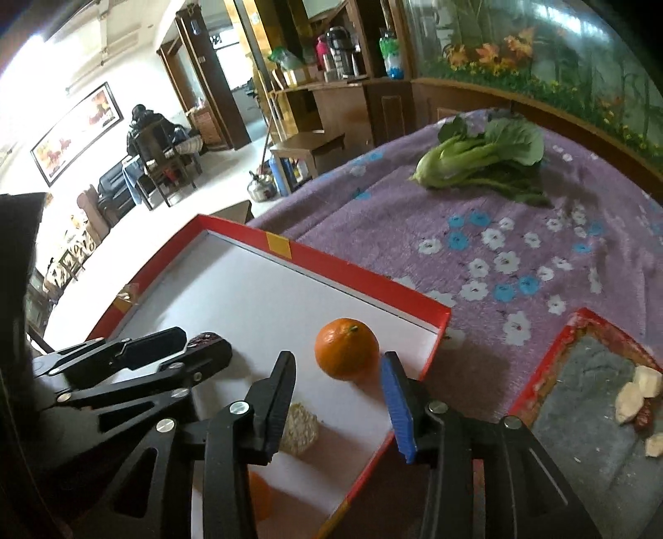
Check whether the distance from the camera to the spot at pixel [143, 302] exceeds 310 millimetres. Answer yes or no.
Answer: no
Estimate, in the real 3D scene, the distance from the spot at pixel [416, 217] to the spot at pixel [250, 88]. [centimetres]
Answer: 468.7
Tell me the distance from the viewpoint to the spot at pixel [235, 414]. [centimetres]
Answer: 7.1
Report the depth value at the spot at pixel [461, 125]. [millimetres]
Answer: 229
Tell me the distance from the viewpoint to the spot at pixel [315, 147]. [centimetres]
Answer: 110.8
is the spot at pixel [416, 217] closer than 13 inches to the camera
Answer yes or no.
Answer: yes
